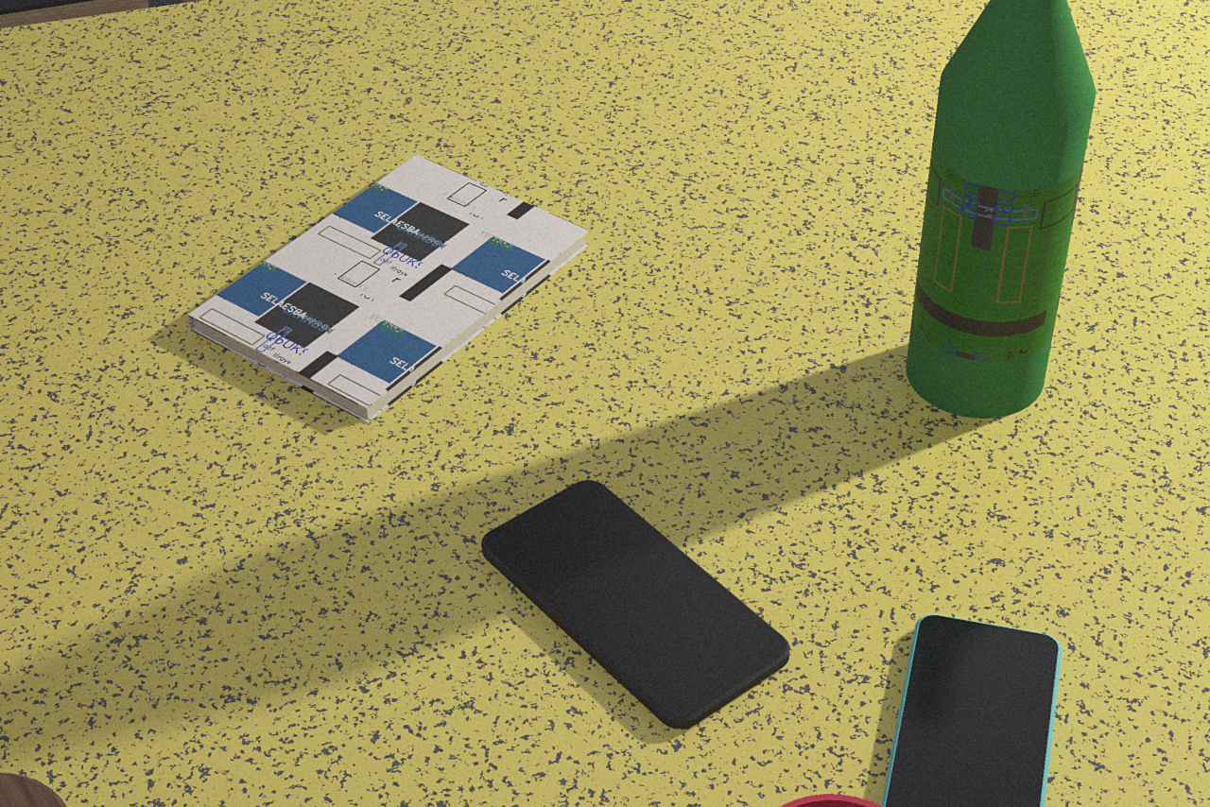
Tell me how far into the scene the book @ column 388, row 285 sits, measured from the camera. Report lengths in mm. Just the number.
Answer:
1164
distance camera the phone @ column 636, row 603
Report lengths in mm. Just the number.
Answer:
979
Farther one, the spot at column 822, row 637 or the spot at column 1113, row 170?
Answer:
spot at column 1113, row 170
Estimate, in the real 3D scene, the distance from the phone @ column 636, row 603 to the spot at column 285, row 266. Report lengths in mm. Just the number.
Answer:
333
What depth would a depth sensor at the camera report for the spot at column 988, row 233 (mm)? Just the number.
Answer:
1012
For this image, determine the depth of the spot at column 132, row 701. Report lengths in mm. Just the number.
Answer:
946
